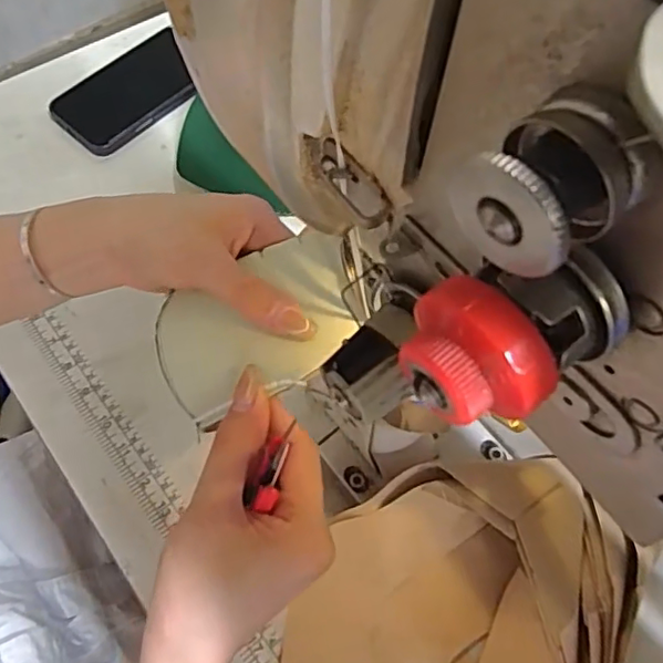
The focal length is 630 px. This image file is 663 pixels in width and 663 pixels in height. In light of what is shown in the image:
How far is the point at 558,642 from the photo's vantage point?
1.202ft

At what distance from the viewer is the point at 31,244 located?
13.05 inches

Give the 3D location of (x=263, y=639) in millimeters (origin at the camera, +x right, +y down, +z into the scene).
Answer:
(-44, 190, 401)

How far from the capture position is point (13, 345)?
1.462 feet

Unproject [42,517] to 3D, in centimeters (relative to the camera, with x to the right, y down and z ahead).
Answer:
(-26.9, 17.0, 57.1)

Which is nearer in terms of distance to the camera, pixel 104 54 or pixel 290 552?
pixel 290 552

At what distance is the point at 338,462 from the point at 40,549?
310 mm

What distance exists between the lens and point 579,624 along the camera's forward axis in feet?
1.211

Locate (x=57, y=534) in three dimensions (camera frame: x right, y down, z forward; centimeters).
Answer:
(-25.6, 18.6, 57.3)

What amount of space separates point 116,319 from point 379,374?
382mm

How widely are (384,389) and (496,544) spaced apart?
315 millimetres

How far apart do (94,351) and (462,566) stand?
0.297 m

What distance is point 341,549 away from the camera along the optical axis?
42.0cm

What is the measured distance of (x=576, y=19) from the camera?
0.234 ft

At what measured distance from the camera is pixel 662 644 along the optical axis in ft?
1.371

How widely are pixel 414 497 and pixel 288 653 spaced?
12.3 centimetres

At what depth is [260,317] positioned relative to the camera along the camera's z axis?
0.296 m

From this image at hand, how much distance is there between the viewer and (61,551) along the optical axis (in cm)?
56.8

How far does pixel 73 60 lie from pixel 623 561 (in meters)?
0.605
